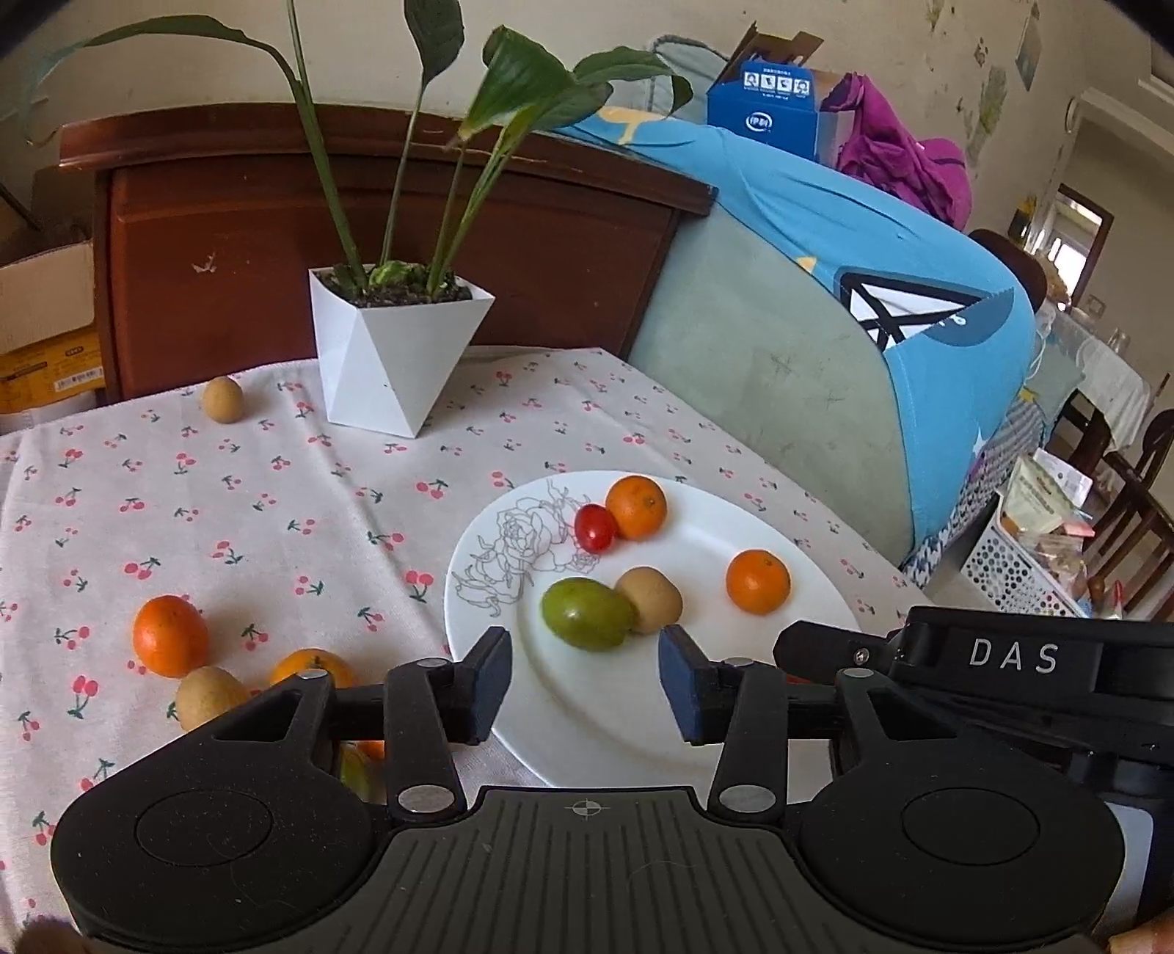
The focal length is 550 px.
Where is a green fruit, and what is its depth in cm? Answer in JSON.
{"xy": [585, 610], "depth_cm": 21.0}
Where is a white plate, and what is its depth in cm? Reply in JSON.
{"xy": [585, 720], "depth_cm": 19.1}
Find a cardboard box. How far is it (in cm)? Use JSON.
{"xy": [764, 97], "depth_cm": 45.2}
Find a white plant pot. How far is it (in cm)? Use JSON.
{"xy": [385, 362], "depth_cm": 26.3}
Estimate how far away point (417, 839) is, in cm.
5.2
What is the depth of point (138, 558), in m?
0.178
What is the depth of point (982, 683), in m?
0.086
